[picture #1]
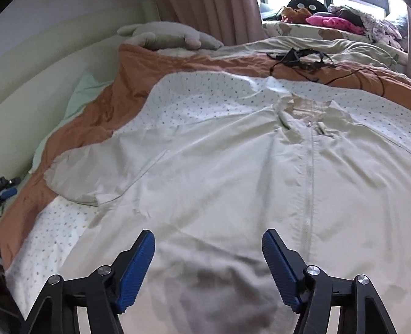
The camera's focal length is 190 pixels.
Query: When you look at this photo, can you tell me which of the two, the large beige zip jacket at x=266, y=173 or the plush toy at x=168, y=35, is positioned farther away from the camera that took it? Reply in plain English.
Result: Given the large beige zip jacket at x=266, y=173 and the plush toy at x=168, y=35, the farther one from the lens is the plush toy.
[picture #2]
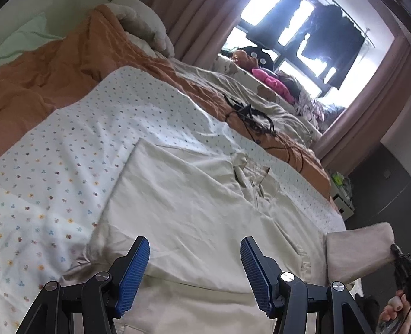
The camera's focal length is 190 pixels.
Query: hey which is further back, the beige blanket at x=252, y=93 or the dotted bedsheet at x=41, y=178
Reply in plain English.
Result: Of the beige blanket at x=252, y=93 and the dotted bedsheet at x=41, y=178, the one with the larger depth is the beige blanket.
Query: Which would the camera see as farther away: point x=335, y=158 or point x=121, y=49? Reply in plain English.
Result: Checking point x=335, y=158 against point x=121, y=49, the farther from the camera turns out to be point x=335, y=158.
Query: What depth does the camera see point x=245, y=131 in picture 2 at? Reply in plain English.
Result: The image puts point x=245, y=131 in picture 2 at a depth of 68.3 cm.
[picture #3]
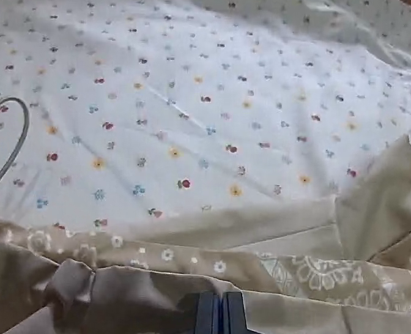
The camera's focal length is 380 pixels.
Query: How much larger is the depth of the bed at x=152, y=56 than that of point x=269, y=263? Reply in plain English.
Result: The range offset of the bed at x=152, y=56 beyond point x=269, y=263 is 15.2 cm.
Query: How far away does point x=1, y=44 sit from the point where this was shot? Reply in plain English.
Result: Point x=1, y=44 lies at roughly 30.1 cm from the camera.
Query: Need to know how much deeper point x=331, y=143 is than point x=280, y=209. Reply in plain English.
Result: The additional distance from the camera to point x=331, y=143, beyond point x=280, y=209, is 6.9 cm.
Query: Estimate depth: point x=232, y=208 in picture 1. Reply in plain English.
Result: The image puts point x=232, y=208 in picture 1 at a depth of 27.4 cm.
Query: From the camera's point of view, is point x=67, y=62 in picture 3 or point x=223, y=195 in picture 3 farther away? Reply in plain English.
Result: Out of point x=223, y=195 in picture 3 and point x=67, y=62 in picture 3, the one further from the camera is point x=67, y=62 in picture 3.
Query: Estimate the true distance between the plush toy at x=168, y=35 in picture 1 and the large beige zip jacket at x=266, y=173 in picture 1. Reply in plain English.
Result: The real-world distance between the plush toy at x=168, y=35 in picture 1 and the large beige zip jacket at x=266, y=173 in picture 1 is approximately 89.0 cm.
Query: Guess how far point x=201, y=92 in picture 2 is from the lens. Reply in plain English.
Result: Seen from the camera, point x=201, y=92 in picture 2 lies at a depth of 67.9 cm.
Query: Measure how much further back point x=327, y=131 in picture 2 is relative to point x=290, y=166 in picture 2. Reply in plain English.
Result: Subtracting the depth of point x=290, y=166 in picture 2 from that of point x=327, y=131 in picture 2 gives 74.4 cm.
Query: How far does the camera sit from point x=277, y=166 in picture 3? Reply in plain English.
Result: The depth of point x=277, y=166 in picture 3 is 24.4 cm.
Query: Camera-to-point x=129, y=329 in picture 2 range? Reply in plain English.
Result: The camera depth at point x=129, y=329 in picture 2 is 13.5 cm.
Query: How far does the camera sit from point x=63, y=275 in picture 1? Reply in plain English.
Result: Point x=63, y=275 in picture 1 is at a depth of 20.3 cm.
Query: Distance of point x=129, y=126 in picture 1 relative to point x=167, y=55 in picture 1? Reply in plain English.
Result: The real-world distance between point x=167, y=55 in picture 1 and point x=129, y=126 in picture 1 is approximately 43.6 cm.
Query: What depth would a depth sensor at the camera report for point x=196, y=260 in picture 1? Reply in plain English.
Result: By my estimate, point x=196, y=260 in picture 1 is 22.1 cm from the camera.
